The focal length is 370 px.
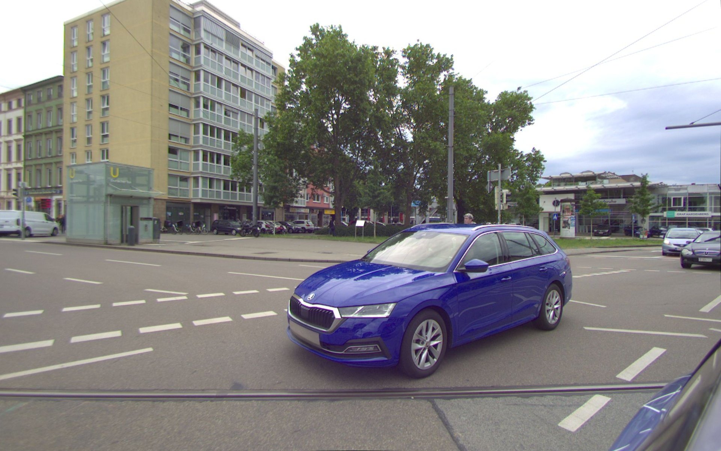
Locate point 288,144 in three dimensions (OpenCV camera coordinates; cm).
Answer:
(-653, -717, 3610)

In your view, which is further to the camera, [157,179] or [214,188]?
[214,188]

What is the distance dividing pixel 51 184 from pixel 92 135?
986cm

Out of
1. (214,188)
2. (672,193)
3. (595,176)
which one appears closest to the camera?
(214,188)

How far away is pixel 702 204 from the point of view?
5168 centimetres

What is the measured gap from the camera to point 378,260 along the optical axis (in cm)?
477

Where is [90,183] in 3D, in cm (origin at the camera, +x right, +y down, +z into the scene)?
(-1417, -192, 1995)

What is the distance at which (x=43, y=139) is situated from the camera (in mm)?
44292

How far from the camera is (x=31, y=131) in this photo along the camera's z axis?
150 ft

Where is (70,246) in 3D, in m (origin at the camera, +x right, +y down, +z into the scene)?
(-14.28, 1.23, 18.63)

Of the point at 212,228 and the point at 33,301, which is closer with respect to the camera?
the point at 33,301

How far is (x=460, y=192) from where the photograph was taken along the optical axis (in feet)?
155

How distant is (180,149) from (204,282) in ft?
113

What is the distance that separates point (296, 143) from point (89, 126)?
22.7 m

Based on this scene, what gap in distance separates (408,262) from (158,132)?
126 feet

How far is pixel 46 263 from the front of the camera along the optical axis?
11717 mm

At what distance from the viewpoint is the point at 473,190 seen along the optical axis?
131ft

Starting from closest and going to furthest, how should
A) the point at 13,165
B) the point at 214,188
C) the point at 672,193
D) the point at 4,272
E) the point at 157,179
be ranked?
the point at 4,272 → the point at 157,179 → the point at 214,188 → the point at 13,165 → the point at 672,193

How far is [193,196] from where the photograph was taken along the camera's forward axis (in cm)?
3935

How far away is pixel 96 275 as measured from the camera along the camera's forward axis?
9387 mm

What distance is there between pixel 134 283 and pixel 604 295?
1011 cm

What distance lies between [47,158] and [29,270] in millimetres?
44478
